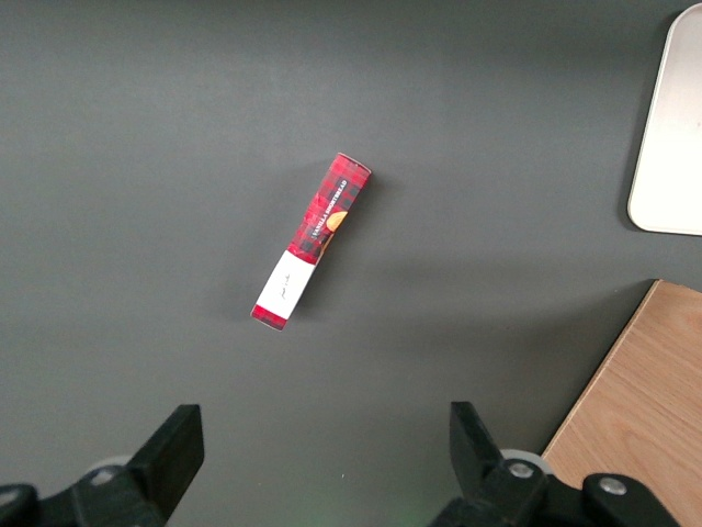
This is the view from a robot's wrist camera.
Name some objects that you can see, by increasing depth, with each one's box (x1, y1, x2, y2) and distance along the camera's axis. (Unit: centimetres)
red plaid box: [251, 154, 371, 330]; 46.8 cm
wooden board: [544, 280, 702, 527]; 51.9 cm
white tray: [629, 3, 702, 235]; 55.5 cm

